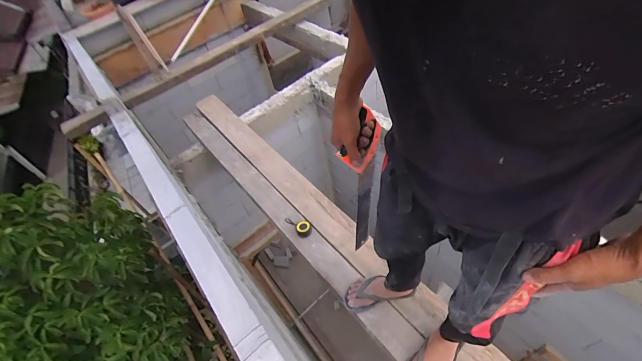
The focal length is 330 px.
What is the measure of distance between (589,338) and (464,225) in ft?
6.08

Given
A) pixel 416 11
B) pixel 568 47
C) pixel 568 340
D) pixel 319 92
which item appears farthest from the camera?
pixel 319 92

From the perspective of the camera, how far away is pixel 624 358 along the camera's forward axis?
161.3cm

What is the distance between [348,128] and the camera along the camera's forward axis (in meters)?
0.65

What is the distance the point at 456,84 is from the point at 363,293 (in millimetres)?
1128

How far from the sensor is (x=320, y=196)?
164.0 centimetres

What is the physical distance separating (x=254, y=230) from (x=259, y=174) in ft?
3.82

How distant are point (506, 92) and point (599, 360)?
2267 mm

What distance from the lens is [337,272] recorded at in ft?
4.61

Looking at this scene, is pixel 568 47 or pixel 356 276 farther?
pixel 356 276

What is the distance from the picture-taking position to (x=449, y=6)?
211 mm

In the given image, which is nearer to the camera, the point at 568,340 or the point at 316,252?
the point at 316,252

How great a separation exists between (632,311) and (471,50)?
1851mm

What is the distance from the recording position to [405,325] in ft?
3.95

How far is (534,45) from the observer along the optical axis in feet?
0.65

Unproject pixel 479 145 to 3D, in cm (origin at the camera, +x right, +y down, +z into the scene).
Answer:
(14.9, -3.2, 31.3)

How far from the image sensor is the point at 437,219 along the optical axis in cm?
55.5

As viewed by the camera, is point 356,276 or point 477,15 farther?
point 356,276

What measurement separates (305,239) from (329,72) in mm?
1496

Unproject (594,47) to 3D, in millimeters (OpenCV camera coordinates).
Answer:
(153, -74, 187)

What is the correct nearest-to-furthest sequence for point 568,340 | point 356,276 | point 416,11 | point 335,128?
point 416,11
point 335,128
point 356,276
point 568,340

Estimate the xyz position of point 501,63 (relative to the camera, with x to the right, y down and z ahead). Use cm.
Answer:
(11.8, -7.7, 21.9)

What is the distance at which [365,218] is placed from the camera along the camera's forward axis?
101.9cm
